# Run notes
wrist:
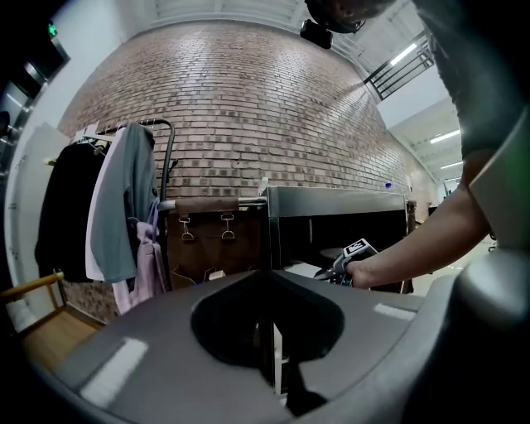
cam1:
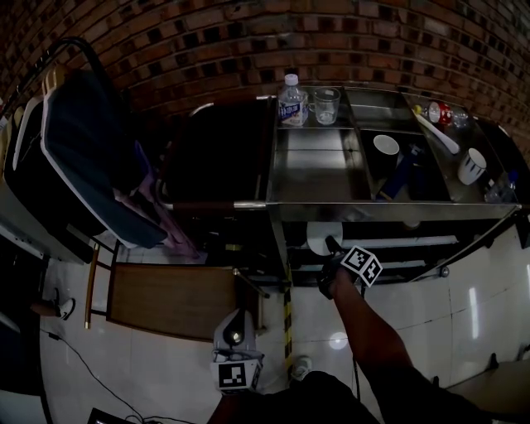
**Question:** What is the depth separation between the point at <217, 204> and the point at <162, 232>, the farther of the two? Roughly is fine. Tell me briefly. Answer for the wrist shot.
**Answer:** Just about 133 millimeters.

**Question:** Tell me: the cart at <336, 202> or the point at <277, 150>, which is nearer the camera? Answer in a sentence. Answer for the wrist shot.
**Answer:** The cart at <336, 202> is in front.

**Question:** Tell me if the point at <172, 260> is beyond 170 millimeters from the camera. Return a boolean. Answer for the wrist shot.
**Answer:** true

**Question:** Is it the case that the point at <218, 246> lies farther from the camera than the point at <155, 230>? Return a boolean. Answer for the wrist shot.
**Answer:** false

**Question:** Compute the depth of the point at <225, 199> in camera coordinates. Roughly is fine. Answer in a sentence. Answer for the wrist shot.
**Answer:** The depth is 286 millimeters.

